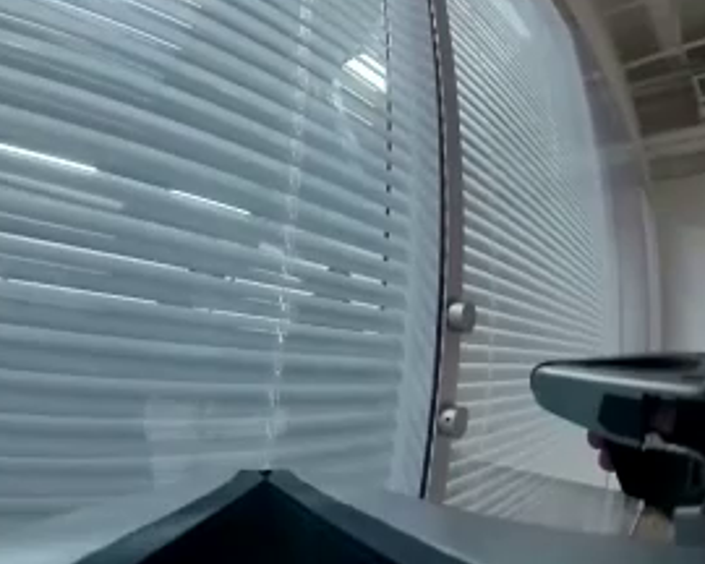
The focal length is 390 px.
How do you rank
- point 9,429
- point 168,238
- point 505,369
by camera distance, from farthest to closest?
point 505,369 → point 168,238 → point 9,429

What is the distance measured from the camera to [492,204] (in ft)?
1.642

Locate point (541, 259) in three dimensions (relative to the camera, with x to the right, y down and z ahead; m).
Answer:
(0.305, -0.036, 0.630)

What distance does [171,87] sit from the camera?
209 millimetres

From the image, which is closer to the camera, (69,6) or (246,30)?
(69,6)

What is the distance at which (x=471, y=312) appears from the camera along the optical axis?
1.258ft

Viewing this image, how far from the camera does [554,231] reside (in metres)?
0.695

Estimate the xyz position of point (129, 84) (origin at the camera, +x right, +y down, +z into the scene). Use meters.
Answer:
(-0.124, -0.117, 0.189)

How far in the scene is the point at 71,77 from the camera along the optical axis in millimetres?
164

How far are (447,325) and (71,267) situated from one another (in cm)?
30.9

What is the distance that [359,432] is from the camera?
30.8 centimetres

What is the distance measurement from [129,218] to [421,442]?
299 millimetres

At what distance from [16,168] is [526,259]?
601mm

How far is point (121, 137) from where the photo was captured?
185mm

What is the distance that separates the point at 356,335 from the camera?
31.4 cm

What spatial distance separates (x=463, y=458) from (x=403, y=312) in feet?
0.659

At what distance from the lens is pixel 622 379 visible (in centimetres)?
18.2

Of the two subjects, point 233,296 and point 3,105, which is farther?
point 233,296

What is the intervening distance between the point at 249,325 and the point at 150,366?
0.071m

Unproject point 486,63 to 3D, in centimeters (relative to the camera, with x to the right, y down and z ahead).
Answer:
(21.1, -32.2, 55.6)

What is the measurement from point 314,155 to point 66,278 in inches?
7.83

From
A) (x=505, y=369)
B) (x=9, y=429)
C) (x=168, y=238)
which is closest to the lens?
(x=9, y=429)

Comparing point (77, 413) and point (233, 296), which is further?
point (233, 296)
